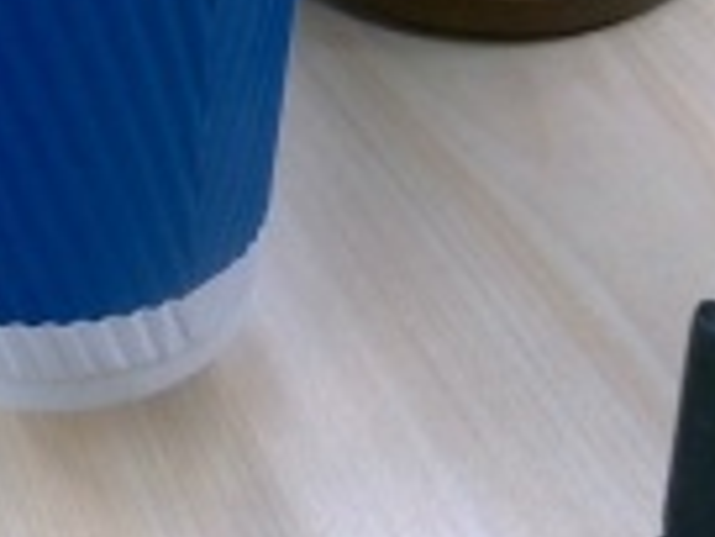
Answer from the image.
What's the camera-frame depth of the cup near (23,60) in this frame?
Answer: Around 4.7 in
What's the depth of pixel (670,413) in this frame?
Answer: Around 7.7 in
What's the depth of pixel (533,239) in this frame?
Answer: Around 8.5 in
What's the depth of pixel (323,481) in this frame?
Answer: Around 7.2 in
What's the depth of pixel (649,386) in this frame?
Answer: Around 7.8 in
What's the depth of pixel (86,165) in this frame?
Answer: Around 5.1 in
